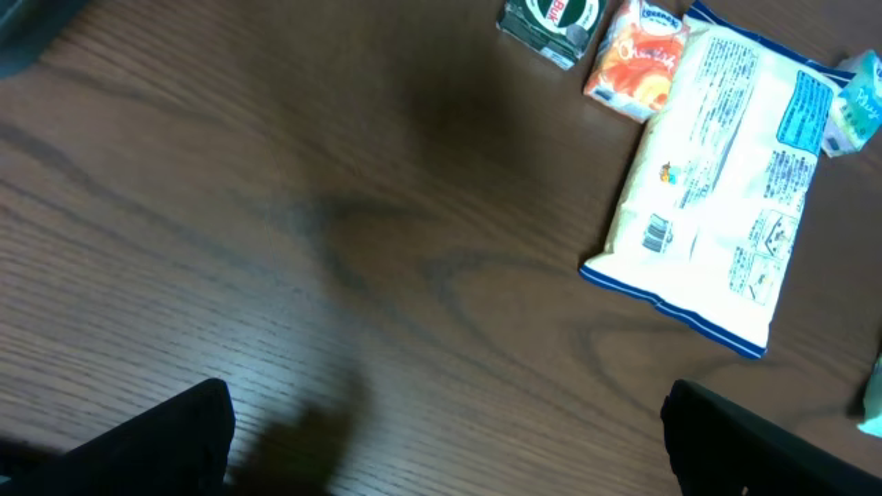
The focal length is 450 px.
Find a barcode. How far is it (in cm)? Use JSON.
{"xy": [656, 234], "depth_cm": 29.5}
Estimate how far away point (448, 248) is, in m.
0.291
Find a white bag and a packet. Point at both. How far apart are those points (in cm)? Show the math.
White bag: pixel (693, 256), depth ≈ 29.3 cm
Packet: pixel (641, 47), depth ≈ 30.0 cm
Offset across the image ≈ 14.5 cm
Depth offset = 30.0 − 29.3 = 0.7 cm
Total distance = √(offset across the image² + depth offset²) = √(14.5² + 0.7²) = 14.5 cm
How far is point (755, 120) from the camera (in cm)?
30.2
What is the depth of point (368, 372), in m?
0.274
